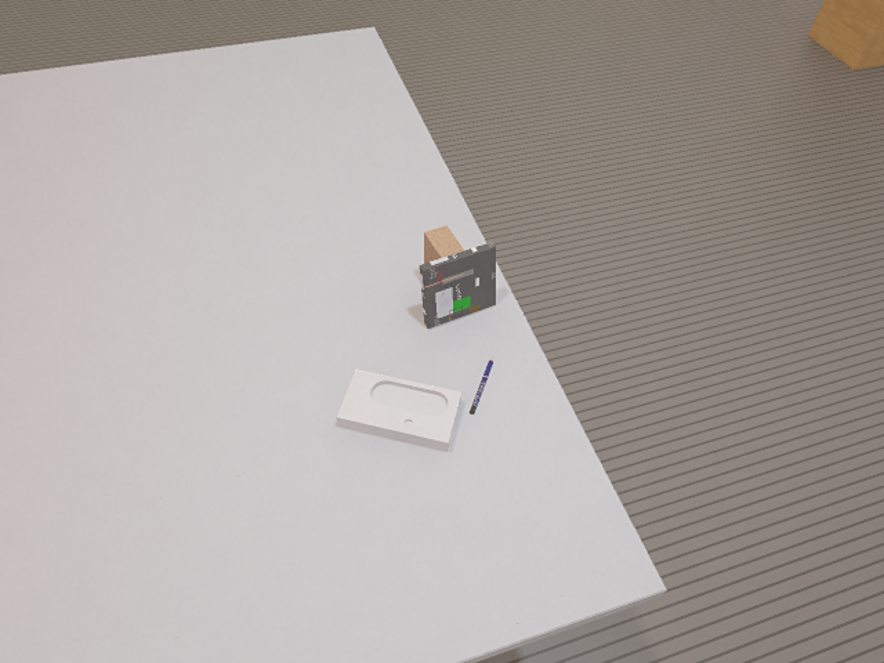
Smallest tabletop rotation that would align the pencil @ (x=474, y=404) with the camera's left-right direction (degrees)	71°
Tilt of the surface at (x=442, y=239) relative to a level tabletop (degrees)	0°
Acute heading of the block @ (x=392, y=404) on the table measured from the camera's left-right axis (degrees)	14°
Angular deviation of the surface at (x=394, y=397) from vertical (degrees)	90°
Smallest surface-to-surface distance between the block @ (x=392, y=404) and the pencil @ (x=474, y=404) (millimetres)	16 mm
